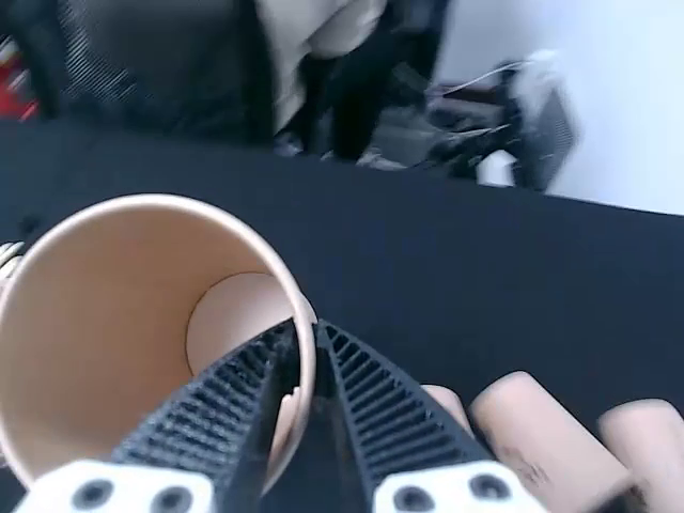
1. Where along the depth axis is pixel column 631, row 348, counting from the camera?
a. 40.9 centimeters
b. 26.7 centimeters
a. 40.9 centimeters
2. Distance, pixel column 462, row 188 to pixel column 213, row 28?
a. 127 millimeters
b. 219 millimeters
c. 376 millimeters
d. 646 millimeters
c. 376 millimeters
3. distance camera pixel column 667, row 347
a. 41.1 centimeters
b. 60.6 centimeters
a. 41.1 centimeters
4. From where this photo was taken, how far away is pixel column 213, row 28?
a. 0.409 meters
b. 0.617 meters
b. 0.617 meters
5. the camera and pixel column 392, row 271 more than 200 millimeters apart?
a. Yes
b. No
a. Yes
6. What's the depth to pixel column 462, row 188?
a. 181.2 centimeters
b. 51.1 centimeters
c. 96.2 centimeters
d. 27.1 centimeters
b. 51.1 centimeters
